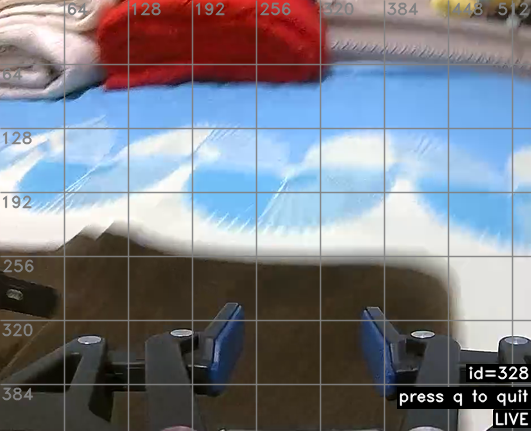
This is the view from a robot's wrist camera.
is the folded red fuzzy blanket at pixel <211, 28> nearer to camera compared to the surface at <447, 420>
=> No.
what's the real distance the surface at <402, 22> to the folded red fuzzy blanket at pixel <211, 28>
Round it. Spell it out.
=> Seventy-four centimetres.
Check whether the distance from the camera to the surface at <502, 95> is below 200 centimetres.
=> Yes.
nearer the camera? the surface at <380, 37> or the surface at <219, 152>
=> The surface at <219, 152>.
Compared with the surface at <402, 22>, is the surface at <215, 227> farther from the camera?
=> No.
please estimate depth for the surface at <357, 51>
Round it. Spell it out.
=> One hundred thirty centimetres.
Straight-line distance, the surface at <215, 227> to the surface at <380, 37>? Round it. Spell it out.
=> One hundred sixteen centimetres.
